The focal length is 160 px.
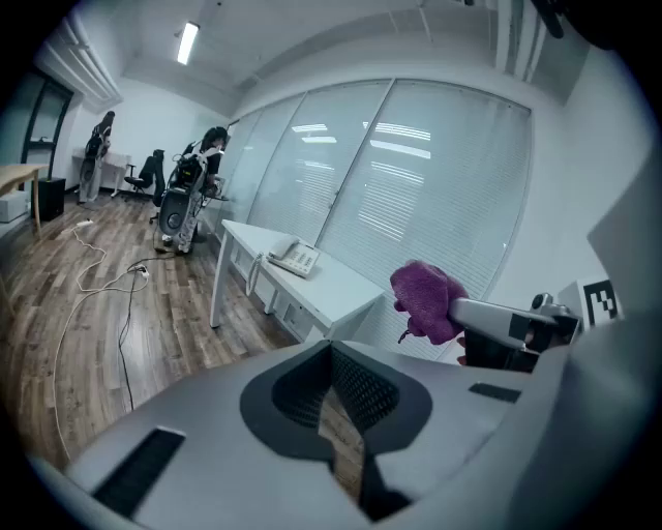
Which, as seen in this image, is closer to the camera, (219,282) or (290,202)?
(219,282)

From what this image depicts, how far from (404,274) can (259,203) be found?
184.1 cm

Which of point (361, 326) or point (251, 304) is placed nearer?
point (361, 326)

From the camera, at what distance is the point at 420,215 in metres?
0.81

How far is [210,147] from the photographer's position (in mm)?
1186

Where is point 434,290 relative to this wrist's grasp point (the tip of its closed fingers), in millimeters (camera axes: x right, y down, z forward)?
(87, -30, 16)

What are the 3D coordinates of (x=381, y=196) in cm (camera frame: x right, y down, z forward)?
(32.8, -44.1, 93.3)

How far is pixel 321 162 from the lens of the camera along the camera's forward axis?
1.18 metres

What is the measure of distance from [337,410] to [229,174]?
3.40 meters

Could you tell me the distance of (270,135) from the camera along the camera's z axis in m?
1.63

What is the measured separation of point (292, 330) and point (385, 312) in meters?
0.82

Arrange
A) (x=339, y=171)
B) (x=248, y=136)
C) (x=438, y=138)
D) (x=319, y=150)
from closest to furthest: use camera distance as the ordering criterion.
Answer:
(x=438, y=138), (x=339, y=171), (x=319, y=150), (x=248, y=136)

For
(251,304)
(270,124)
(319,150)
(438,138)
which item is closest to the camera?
(438,138)

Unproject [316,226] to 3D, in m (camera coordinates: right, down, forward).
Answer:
(-0.108, -0.294, 1.174)

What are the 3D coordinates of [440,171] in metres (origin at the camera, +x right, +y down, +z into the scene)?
(0.653, -0.555, 0.737)

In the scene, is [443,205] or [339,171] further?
[339,171]

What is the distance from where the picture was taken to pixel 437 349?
72.6 cm

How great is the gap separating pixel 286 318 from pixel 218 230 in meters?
2.02

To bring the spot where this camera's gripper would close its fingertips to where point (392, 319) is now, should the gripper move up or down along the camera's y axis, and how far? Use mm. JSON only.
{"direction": "down", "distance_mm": 275}

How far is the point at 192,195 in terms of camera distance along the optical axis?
1238 millimetres

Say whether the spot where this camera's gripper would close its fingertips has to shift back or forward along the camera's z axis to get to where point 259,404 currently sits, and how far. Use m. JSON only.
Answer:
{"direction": "back", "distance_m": 0.060}

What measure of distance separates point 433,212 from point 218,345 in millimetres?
1578

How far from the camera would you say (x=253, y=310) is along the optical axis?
133.1 centimetres

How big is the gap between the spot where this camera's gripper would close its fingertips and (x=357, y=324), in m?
0.83

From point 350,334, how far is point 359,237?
61.6 cm

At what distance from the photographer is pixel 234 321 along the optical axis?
110.3cm

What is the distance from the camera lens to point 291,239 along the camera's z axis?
2.018 ft
